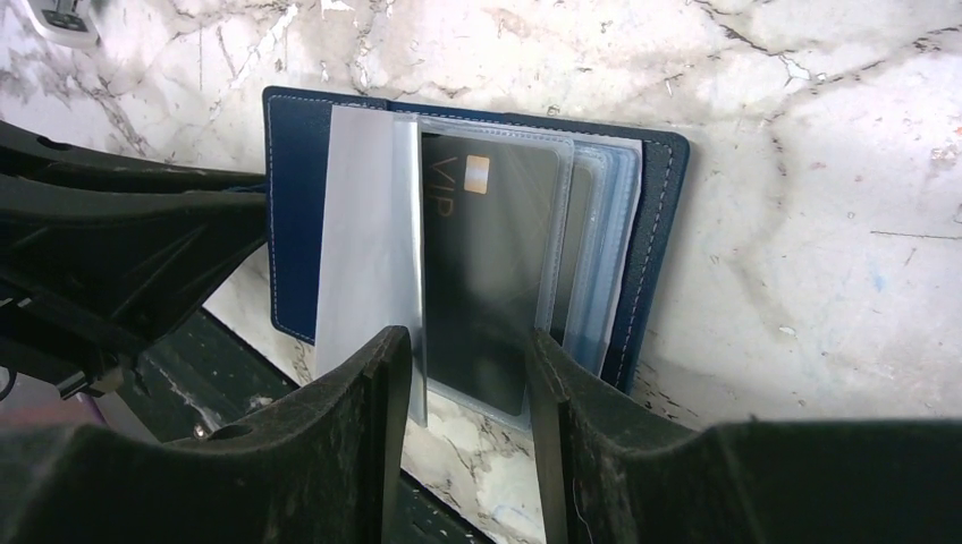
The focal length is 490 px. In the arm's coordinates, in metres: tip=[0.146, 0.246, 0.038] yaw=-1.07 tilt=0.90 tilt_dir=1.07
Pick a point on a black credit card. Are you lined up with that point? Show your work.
Black credit card: at (489, 181)
Going straight down, the gripper lands at: (489, 328)
Gap right in the image ≈ 0.003 m
Gap up in the image ≈ 0.046 m
Image right, in the arm's axes = (cos(yaw), sin(yaw)) = (cos(-1.07), sin(-1.07)) = (0.480, -0.877)
Image up, in the arm's axes = (-sin(yaw), cos(yaw)) = (0.877, 0.480)
Move = gap right × image right + gap up × image up = 0.003 × (0.480, -0.877) + 0.046 × (0.877, 0.480) = (0.042, 0.019) m
Target = tip + move = (0.146, 0.246) + (0.042, 0.019) = (0.188, 0.265) m
Distance to move = √(0.042² + 0.019²) = 0.046 m
Lined up (within 0.02 m)? 0.046 ≥ 0.02, so no
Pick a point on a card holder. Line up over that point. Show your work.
Card holder: at (298, 110)
Going straight down, the gripper lands at: (489, 328)
Gap right in the image ≈ -0.074 m
Gap up in the image ≈ 0.073 m
Image right, in the arm's axes = (cos(yaw), sin(yaw)) = (cos(-1.07), sin(-1.07)) = (0.480, -0.877)
Image up, in the arm's axes = (-sin(yaw), cos(yaw)) = (0.877, 0.480)
Move = gap right × image right + gap up × image up = -0.074 × (0.480, -0.877) + 0.073 × (0.877, 0.480) = (0.029, 0.100) m
Target = tip + move = (0.146, 0.246) + (0.029, 0.100) = (0.175, 0.346) m
Distance to move = √(0.029² + 0.100²) = 0.104 m
Lined up before moving (within 0.02 m)? 0.104 ≥ 0.02, so no
